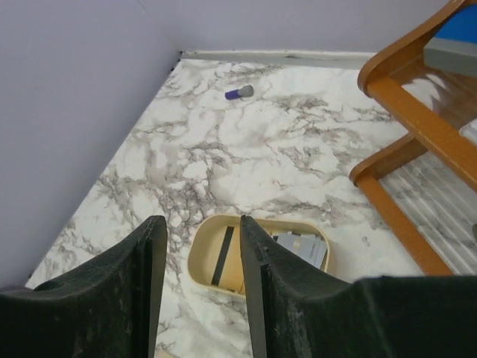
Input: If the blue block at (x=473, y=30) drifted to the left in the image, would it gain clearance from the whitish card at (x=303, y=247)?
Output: no
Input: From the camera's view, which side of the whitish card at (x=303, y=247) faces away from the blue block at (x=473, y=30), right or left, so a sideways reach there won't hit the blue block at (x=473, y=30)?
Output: left
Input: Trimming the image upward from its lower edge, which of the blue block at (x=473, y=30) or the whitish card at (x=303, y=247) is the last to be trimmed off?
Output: the blue block
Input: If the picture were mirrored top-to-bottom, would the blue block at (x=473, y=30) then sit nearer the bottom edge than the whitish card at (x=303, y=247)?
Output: yes
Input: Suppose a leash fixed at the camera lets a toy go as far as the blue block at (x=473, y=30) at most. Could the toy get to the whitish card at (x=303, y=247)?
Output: no
